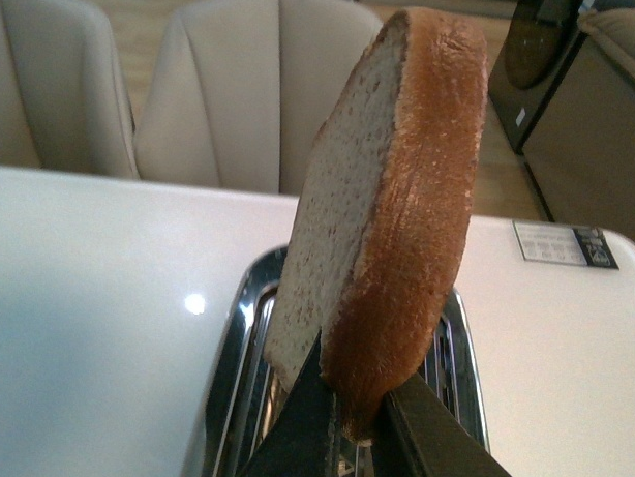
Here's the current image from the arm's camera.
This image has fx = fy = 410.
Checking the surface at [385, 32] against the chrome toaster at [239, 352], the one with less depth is the surface at [385, 32].
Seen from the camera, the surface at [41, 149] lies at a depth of 28.8 inches.
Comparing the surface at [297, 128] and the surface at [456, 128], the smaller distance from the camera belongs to the surface at [456, 128].
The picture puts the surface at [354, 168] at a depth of 3.8 inches.
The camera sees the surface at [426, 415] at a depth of 2.6 inches.
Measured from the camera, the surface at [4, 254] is 19.6 inches away.
